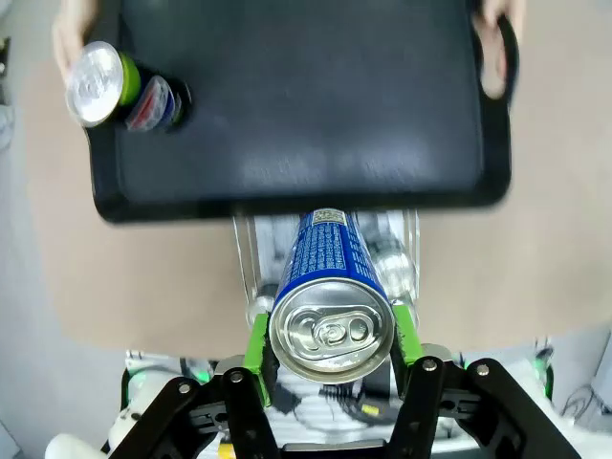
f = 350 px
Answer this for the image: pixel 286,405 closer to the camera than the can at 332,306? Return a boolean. False
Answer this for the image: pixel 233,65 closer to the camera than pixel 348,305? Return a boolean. False
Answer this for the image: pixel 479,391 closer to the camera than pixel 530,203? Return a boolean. True
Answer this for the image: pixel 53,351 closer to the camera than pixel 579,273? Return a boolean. False
